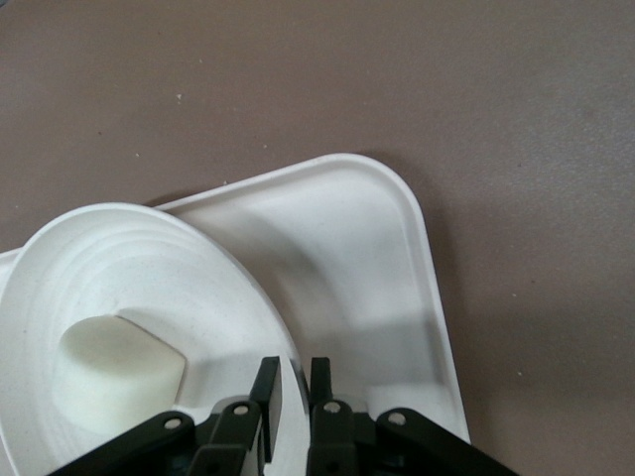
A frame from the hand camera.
the tray near x=396, y=258 depth value: 6.3 inches.
the spot at x=342, y=316 depth (from camera): 6.7 inches.
